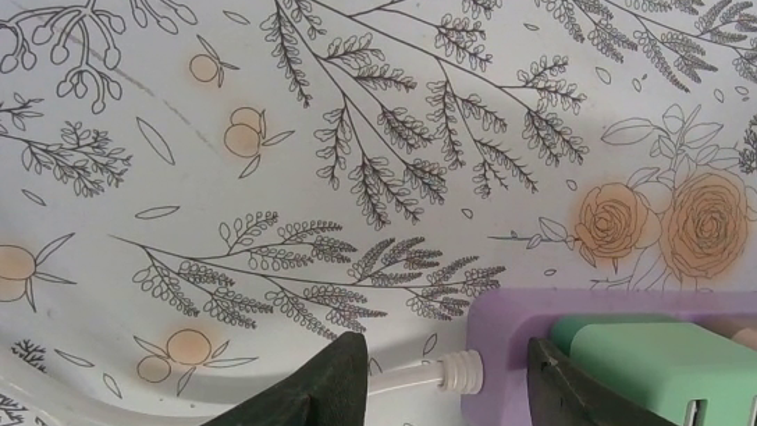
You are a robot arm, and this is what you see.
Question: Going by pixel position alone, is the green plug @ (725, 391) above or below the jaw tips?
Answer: In the frame, the green plug @ (725, 391) is below the jaw tips.

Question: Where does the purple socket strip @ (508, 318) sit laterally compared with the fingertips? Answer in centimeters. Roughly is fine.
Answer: It comes to 2 centimeters right.

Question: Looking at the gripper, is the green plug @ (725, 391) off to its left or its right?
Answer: Right, judging by the image.

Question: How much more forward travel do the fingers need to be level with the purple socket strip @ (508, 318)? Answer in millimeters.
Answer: Close to 9 millimeters.

